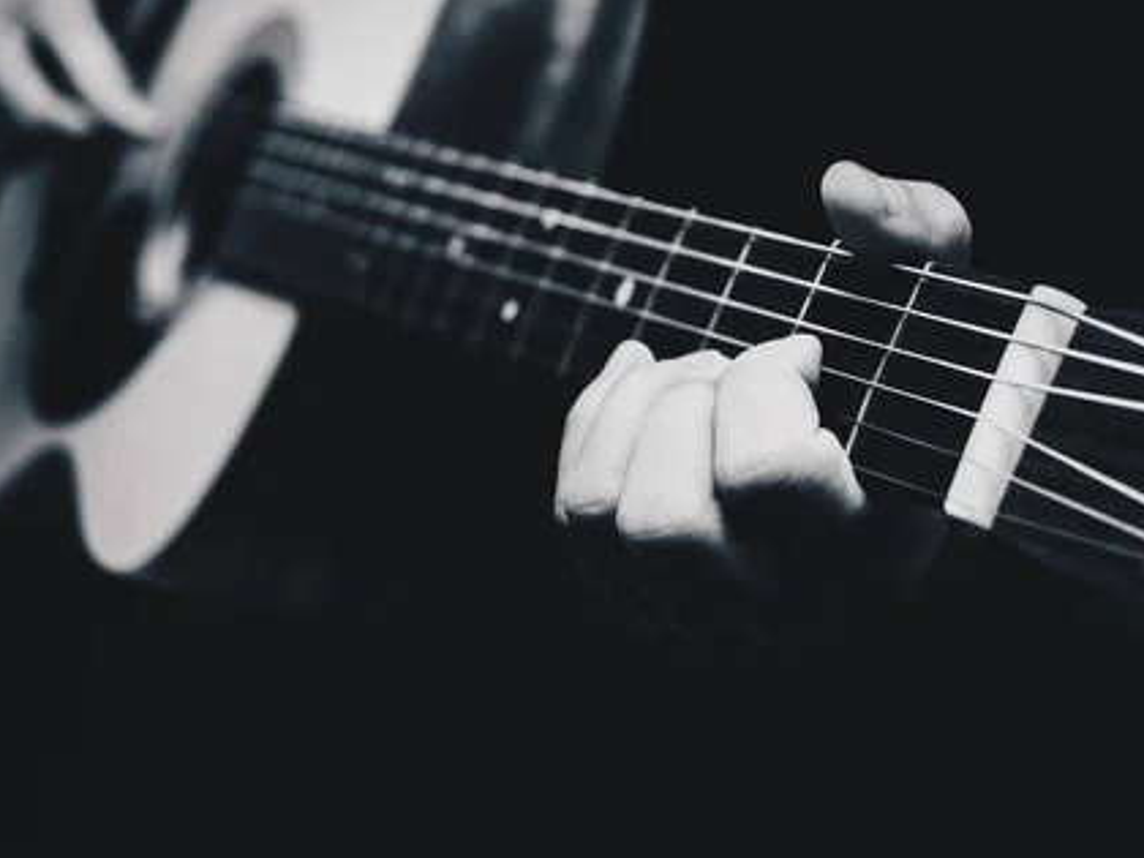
Please identify which of the fretboard and the guitar body is nearest the camera.
[A] the guitar body [B] the fretboard
Answer: B
What's the fretboard's width?
[A] 0.053 m [B] 0.082 m [C] 0.195 m [D] 0.127 m
Answer: A
